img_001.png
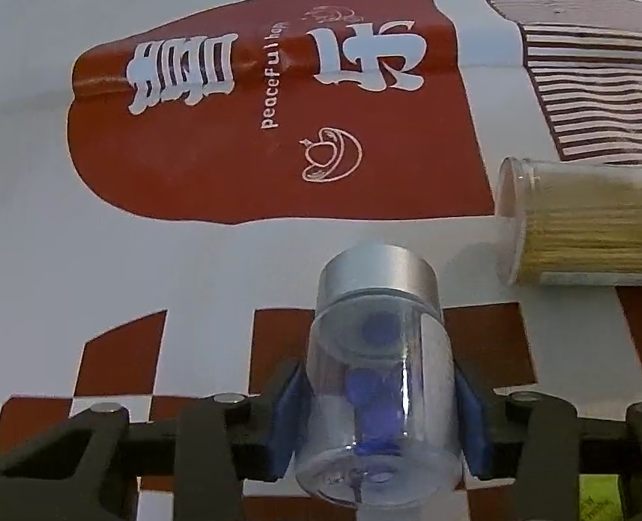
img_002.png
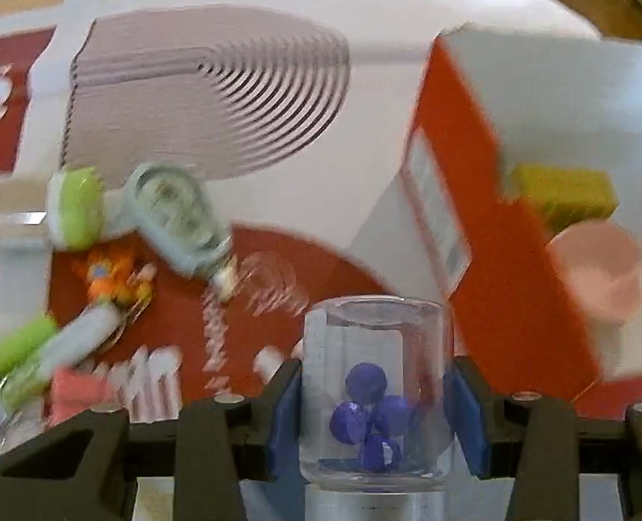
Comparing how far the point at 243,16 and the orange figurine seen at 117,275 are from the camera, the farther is the point at 243,16.
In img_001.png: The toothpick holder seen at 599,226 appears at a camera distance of 16.6 centimeters.
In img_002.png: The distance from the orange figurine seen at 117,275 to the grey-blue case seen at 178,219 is 4.7 centimeters.
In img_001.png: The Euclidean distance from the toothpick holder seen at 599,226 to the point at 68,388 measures 19.0 centimeters.
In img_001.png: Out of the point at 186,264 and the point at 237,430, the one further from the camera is the point at 186,264.
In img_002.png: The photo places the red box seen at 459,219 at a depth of 29.2 centimeters.
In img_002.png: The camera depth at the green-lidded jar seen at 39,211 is 29.0 centimeters.
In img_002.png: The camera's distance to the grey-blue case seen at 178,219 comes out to 31.1 centimeters.
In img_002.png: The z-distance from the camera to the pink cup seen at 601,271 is 32.3 centimeters.
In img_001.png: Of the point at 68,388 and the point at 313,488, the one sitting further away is the point at 68,388.
